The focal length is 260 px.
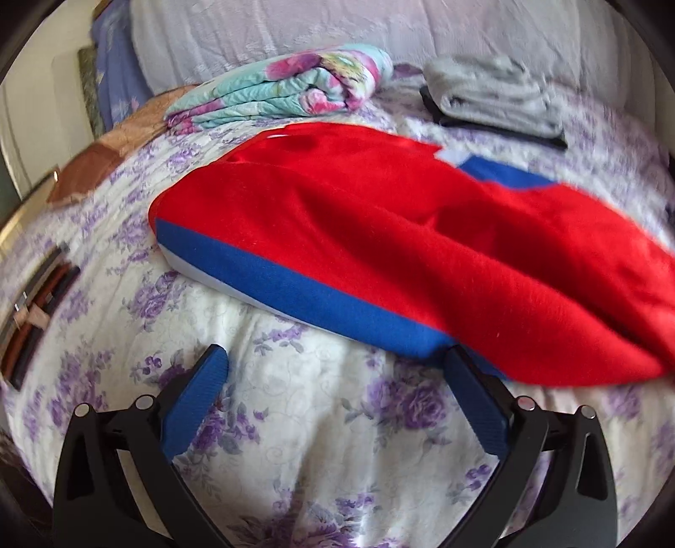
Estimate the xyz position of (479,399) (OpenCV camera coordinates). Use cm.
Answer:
(4.9, 4.2, 7.2)

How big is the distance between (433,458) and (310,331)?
0.250 ft

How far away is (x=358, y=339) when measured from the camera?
107mm

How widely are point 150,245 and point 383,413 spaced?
0.664ft

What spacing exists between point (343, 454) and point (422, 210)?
140mm

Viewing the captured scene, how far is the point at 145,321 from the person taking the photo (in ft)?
0.39

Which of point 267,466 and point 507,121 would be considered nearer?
point 267,466

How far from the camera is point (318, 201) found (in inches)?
4.46

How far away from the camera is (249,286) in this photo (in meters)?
0.11

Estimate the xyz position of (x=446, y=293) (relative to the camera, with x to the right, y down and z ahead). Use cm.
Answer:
(4.5, 0.6, 9.7)

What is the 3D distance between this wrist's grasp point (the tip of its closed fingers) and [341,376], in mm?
30

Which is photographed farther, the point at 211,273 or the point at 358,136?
the point at 358,136

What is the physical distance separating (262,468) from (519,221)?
18.0cm

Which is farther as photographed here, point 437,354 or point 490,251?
point 490,251

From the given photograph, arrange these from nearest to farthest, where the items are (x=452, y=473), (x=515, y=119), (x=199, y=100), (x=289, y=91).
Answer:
(x=452, y=473), (x=515, y=119), (x=289, y=91), (x=199, y=100)

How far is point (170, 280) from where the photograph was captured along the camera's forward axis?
13.8 centimetres

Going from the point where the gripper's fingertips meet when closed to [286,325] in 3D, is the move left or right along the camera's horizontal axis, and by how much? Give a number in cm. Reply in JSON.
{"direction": "left", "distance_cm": 2.2}

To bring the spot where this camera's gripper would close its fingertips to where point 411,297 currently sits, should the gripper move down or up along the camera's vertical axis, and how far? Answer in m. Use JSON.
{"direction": "up", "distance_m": 0.026}

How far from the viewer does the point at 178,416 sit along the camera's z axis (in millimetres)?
62

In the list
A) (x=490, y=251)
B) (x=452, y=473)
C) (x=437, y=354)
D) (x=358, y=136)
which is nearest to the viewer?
(x=452, y=473)

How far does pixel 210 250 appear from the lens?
11.7cm

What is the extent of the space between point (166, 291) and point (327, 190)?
0.11m

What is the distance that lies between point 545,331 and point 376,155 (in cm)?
15.5

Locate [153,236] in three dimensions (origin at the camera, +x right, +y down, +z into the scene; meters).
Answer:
(-0.154, -0.035, 0.180)

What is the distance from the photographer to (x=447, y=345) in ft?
0.33

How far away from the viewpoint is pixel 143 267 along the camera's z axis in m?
0.15

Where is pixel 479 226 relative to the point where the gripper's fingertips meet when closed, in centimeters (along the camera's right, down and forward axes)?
(8.7, -6.5, 0.6)
